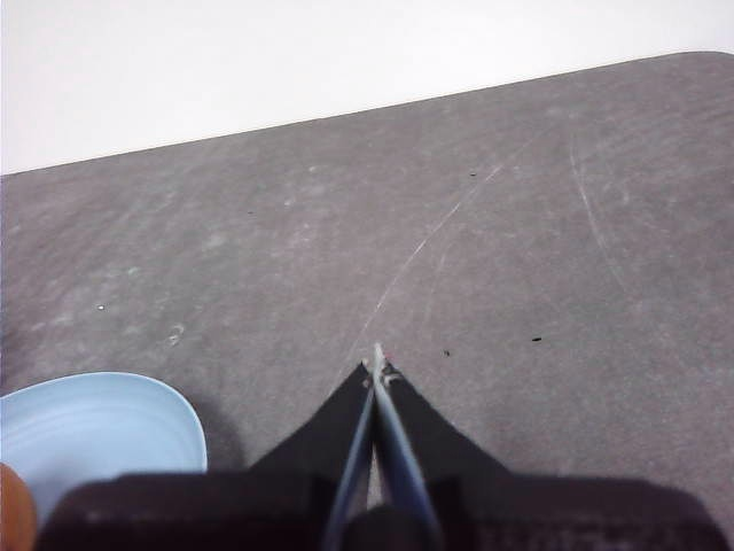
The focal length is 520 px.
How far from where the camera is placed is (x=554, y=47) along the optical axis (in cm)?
71.2

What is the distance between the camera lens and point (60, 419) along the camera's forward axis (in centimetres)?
30.1

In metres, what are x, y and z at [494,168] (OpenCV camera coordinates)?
(0.116, -0.103, 0.506)

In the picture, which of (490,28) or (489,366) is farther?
(490,28)

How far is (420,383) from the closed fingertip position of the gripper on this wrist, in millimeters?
162

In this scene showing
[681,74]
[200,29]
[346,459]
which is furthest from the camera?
[200,29]

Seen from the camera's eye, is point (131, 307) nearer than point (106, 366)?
No

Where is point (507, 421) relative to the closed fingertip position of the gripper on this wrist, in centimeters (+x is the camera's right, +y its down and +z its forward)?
(6.6, 4.8, 12.5)

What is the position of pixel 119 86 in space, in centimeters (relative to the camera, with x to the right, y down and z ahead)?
(-36.2, -26.4, 73.4)

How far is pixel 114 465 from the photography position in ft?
0.902

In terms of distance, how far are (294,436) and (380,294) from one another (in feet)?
0.907

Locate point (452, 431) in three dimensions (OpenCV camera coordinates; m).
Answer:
(0.014, 0.028, 0.093)

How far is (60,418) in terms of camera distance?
0.301 m

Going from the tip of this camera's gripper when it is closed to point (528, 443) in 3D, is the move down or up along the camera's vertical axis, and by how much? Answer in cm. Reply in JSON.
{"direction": "down", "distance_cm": 5.5}

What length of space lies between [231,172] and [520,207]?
358 millimetres

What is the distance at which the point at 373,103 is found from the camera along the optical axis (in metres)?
0.753

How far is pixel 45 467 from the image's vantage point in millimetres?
282

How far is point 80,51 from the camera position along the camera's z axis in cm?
70.8

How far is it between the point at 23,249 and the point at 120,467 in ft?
1.226

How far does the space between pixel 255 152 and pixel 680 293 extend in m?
0.524

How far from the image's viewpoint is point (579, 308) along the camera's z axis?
12.53 inches

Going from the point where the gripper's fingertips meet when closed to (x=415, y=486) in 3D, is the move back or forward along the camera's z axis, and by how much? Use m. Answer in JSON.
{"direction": "back", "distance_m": 0.053}

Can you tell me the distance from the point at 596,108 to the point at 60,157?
0.755 m

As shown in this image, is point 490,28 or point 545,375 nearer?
point 545,375

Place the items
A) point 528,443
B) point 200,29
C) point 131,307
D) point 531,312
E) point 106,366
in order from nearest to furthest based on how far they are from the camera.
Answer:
1. point 528,443
2. point 531,312
3. point 106,366
4. point 131,307
5. point 200,29

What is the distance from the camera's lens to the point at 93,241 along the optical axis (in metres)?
0.522

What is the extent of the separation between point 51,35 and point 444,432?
0.831m
